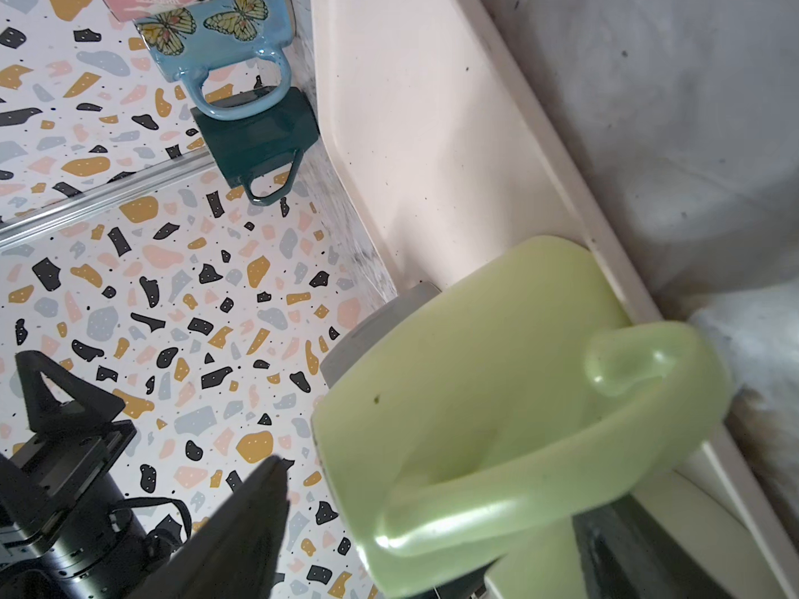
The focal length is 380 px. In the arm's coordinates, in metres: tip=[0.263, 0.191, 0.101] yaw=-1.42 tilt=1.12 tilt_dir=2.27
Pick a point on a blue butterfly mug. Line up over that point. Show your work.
Blue butterfly mug: at (209, 36)
Going straight down, the gripper lands at: (445, 460)
Error right in the picture: about -0.336 m
Error up in the picture: about -0.044 m (as if seen from straight overhead; perspective puts the point's pixel above the landing spot)
Picture right, in the arm's axes = (cos(yaw), sin(yaw)) = (cos(-1.42), sin(-1.42)) = (0.150, -0.989)
Picture up, in the arm's axes = (-sin(yaw), cos(yaw)) = (0.989, 0.150)
Move = error right * picture right + error up * picture up = -0.336 * (0.150, -0.989) + (-0.044) * (0.989, 0.150) = (-0.094, 0.326) m
Goal = tip + move = (0.263, 0.191) + (-0.094, 0.326) = (0.169, 0.517) m
Length of the move = sqrt((-0.094)^2 + 0.326^2) = 0.339 m
Lined up before moving (within 0.02 m)? 0.339 >= 0.02, so no
